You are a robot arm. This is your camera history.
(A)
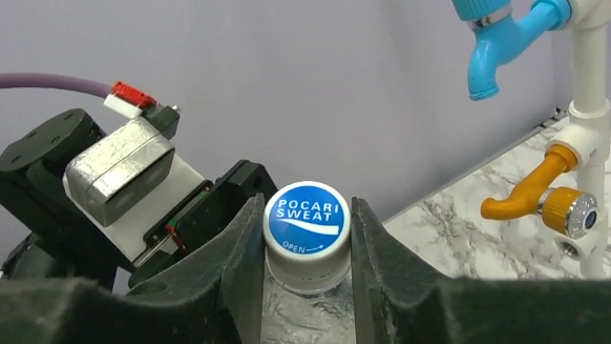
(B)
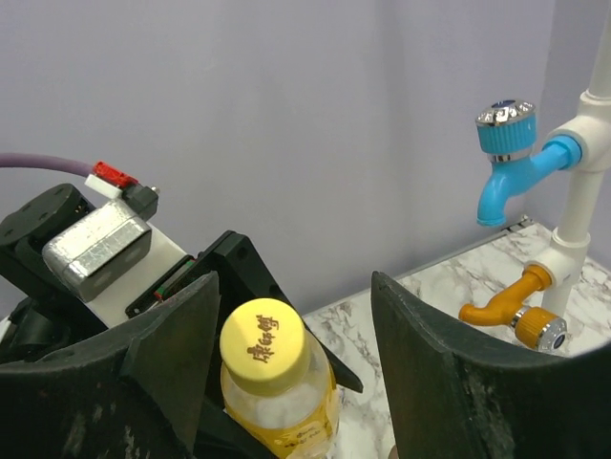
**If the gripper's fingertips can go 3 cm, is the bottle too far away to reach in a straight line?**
yep

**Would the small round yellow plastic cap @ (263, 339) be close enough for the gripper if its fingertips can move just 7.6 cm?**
yep

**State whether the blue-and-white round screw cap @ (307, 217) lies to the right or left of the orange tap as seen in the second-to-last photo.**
left

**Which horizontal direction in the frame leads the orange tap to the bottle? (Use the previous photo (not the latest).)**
left

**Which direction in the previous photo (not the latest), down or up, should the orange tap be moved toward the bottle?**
down

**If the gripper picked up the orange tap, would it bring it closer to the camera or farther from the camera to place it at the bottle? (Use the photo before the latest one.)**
closer

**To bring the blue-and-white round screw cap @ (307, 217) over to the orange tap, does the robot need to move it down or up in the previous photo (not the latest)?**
up

